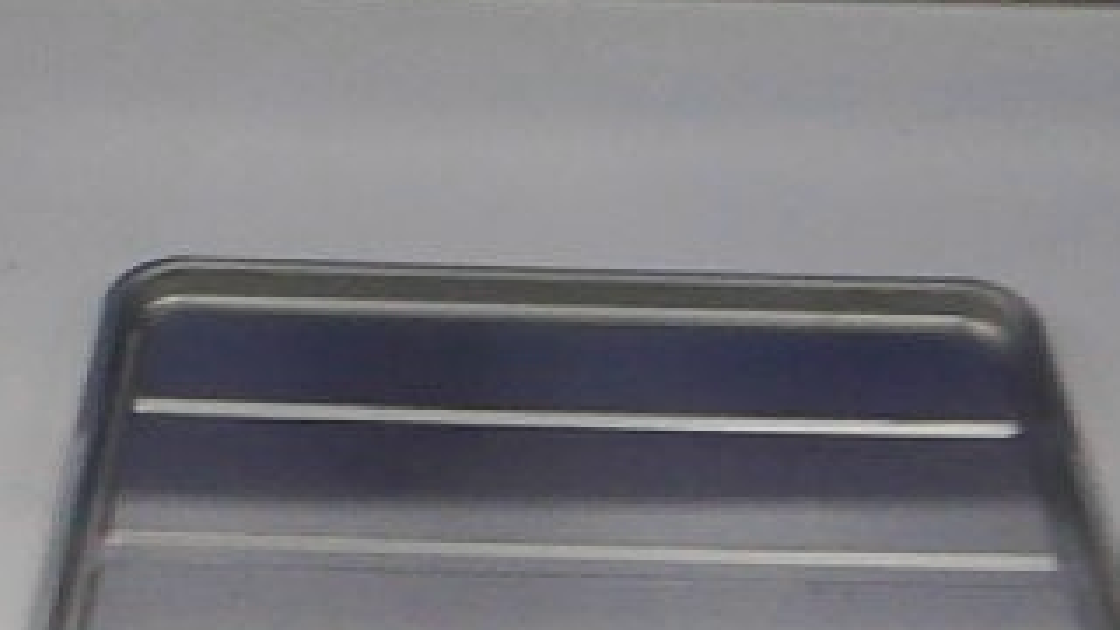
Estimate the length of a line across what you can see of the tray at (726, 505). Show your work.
Actual size ~ 23.7 cm
Edge pixels: (68, 485), (1096, 514)
Apparent size = sqrt((1096 - 68)**2 + (514 - 485)**2) = 1028 px
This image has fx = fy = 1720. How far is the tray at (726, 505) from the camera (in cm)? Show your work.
Distance = focal length * actual size / apparent size = 1720 * 23.7 / 1028 = 39.7 cm
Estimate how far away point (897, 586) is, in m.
0.386
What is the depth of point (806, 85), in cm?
52.7
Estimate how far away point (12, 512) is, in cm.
39.8
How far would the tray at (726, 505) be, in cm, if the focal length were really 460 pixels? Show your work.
Distance = focal length * actual size / apparent size = 460 * 23.7 / 1028 = 10.6 cm
